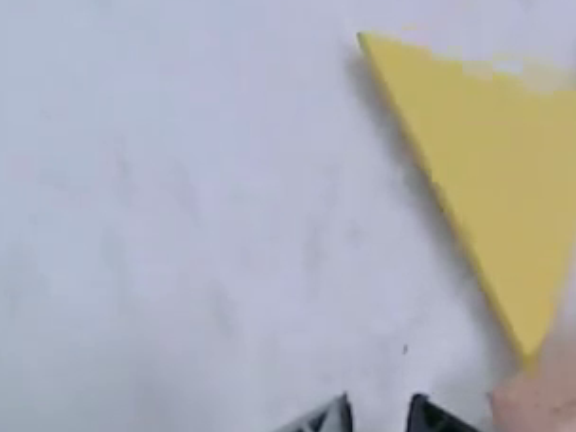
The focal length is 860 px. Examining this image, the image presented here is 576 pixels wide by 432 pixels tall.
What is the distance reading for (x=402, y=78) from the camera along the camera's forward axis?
201 mm

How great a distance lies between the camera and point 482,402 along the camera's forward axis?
0.184 meters

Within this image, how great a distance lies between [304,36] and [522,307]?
0.085 meters

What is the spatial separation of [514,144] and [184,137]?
79 millimetres

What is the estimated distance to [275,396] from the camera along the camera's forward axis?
19.5 centimetres

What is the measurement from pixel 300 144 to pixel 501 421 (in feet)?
0.261

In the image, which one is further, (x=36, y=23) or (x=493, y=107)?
(x=36, y=23)

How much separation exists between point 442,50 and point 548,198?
0.045 m

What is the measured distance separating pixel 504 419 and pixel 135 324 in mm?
88

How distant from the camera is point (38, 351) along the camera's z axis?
0.689ft

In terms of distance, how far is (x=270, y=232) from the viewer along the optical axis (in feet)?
0.670

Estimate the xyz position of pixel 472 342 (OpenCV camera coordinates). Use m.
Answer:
(0.041, 0.028, 0.187)

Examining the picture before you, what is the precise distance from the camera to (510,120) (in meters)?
0.195

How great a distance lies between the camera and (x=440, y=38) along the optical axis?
206 millimetres

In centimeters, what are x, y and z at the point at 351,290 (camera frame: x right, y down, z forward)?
(1.4, 1.7, 19.6)

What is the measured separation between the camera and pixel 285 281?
7.89 inches

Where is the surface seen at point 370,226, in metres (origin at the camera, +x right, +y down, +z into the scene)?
(0.019, 0.002, 0.198)

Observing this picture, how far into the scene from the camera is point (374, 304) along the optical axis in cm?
19.4

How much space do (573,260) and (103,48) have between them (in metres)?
0.127
